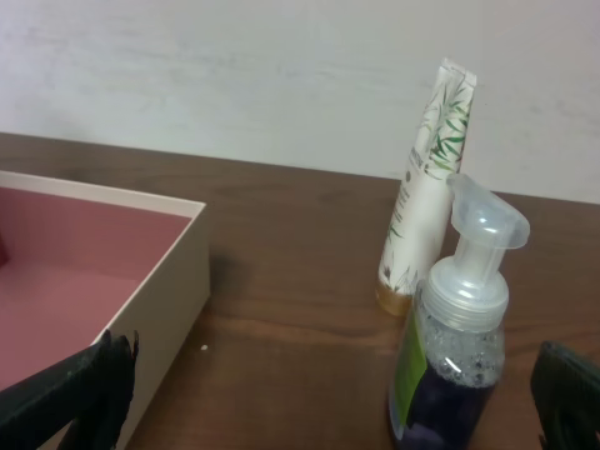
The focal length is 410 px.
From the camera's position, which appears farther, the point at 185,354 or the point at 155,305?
the point at 185,354

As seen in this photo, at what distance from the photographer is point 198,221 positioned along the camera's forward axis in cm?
30.6

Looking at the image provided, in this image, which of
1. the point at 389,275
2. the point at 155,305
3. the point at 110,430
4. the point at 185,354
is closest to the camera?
the point at 110,430

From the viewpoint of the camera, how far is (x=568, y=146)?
1.796ft

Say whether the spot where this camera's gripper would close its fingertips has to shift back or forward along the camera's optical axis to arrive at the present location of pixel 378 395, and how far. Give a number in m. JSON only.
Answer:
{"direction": "forward", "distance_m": 0.187}

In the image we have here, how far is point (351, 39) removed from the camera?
1.664 feet

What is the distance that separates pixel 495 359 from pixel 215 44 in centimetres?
50.0

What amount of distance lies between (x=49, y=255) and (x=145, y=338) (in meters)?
0.186

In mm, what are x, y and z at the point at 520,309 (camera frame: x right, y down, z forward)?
(210, 80, 369)

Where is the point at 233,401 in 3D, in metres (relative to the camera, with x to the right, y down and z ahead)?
(-0.044, 0.118, 0.275)

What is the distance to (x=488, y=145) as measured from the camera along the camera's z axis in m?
0.560

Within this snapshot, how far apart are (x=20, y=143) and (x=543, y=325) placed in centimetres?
70.1

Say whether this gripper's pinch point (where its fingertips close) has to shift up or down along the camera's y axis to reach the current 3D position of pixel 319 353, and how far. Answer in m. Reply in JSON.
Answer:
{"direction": "down", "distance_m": 0.065}

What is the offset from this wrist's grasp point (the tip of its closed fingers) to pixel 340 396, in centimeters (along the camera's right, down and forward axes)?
(2.1, 8.5, 18.6)

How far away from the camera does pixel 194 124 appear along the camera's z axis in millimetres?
593

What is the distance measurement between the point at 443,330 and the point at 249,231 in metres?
0.295

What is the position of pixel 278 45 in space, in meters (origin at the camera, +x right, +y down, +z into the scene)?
(-0.027, -0.231, 0.523)

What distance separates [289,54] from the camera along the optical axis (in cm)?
52.7

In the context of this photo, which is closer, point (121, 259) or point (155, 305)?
point (155, 305)

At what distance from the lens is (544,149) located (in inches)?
21.76

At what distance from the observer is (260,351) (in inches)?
12.31

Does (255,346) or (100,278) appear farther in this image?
(100,278)

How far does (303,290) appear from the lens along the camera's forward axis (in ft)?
1.234

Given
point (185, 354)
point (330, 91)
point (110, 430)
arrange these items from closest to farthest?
point (110, 430), point (185, 354), point (330, 91)

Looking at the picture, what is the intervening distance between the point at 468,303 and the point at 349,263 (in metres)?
0.236

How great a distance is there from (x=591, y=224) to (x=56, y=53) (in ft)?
2.505

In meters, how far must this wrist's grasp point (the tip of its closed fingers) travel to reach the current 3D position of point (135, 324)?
0.168
